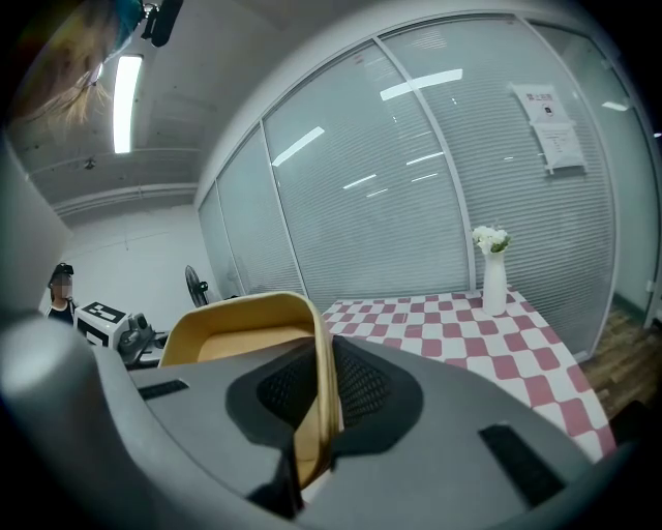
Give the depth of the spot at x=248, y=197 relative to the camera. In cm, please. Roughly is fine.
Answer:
Around 132 centimetres
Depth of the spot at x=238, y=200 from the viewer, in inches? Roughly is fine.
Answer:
Around 56 inches
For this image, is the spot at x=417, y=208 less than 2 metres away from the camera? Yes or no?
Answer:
Yes
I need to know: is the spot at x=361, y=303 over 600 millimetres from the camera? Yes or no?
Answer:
Yes
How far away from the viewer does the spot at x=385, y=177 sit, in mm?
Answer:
Around 731 millimetres
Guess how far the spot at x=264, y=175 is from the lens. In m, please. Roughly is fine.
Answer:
Around 1.16 metres
